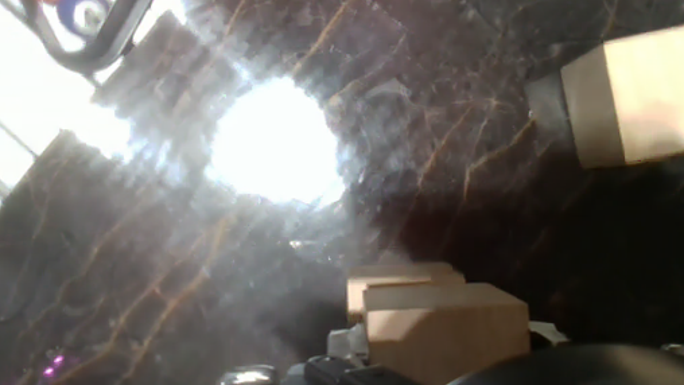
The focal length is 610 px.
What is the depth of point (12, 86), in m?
0.307
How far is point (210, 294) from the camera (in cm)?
30.4
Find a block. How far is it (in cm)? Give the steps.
Location: (644, 85)
Edge pixels: (636, 35), (660, 157)
Size in pixels = √((660 − 636)² + (157 − 35)²) = 124 px
Actual size ≈ 5.2 cm
Depth = focal length × actual size / size in pixels = 610 × 5.2 / 124 = 25.6 cm
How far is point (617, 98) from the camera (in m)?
0.254
